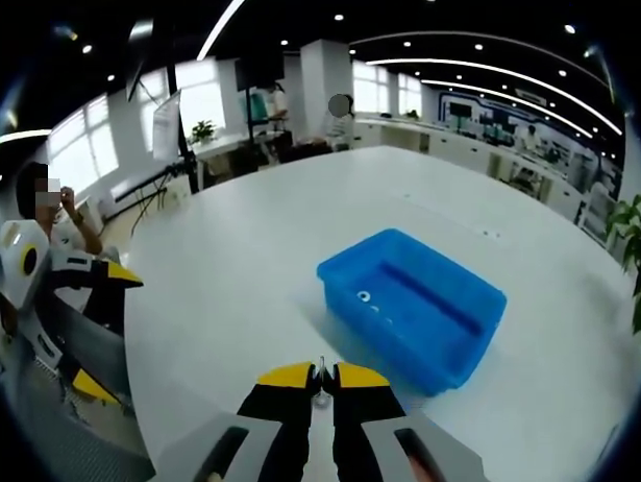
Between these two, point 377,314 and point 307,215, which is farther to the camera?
point 307,215

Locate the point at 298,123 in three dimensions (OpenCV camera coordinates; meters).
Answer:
(-0.462, -2.515, 4.231)

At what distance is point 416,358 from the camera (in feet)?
0.438

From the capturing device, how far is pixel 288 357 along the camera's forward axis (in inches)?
7.27

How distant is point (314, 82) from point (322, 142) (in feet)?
7.692

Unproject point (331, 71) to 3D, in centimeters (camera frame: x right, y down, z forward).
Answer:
(20.6, -315.2, 319.8)

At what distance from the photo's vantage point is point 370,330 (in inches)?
6.90

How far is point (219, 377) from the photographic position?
0.164 metres

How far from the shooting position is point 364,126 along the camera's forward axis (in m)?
2.980

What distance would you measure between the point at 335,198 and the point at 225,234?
238 mm

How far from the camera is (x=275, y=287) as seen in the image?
263 mm

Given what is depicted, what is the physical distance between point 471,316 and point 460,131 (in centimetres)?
571.0

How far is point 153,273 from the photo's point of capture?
0.295 meters

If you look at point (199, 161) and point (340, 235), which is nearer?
point (340, 235)

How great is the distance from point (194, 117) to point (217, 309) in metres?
4.322

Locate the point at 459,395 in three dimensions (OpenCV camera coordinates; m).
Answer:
(0.125, 0.135, 0.131)

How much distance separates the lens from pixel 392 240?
26.1cm

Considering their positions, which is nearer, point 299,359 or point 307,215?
point 299,359

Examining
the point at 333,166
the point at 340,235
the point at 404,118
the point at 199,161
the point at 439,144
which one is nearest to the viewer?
the point at 340,235

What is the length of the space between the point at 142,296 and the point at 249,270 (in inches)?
7.35

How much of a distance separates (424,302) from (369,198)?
11.37 inches

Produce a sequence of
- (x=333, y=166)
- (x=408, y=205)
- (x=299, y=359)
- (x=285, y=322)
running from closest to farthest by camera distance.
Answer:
1. (x=299, y=359)
2. (x=285, y=322)
3. (x=408, y=205)
4. (x=333, y=166)

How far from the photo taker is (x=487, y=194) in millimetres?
512
